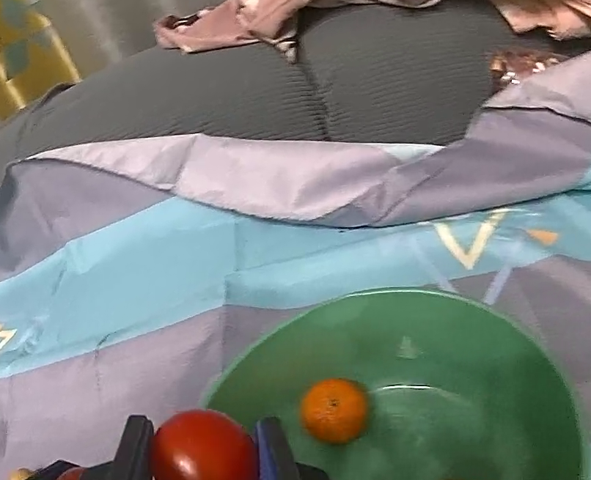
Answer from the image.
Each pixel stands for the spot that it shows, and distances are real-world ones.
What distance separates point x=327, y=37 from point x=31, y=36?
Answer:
Approximately 28.5 in
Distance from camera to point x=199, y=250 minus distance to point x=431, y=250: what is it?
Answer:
Approximately 4.0 in
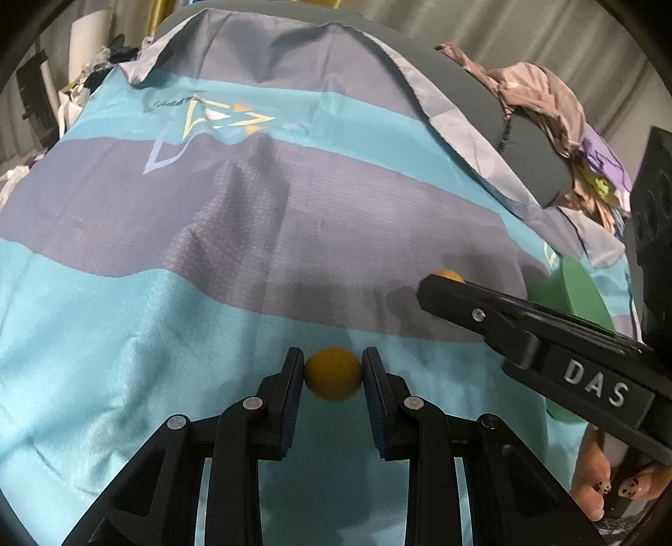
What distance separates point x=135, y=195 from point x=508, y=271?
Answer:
Approximately 14.1 in
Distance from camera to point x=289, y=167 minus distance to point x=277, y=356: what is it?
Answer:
Approximately 2.6 in
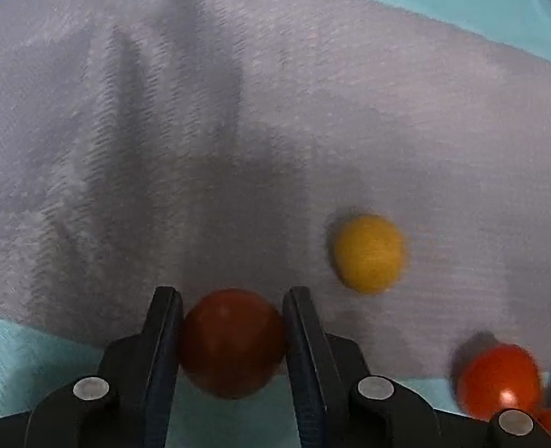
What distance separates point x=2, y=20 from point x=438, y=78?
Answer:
Approximately 7.8 in
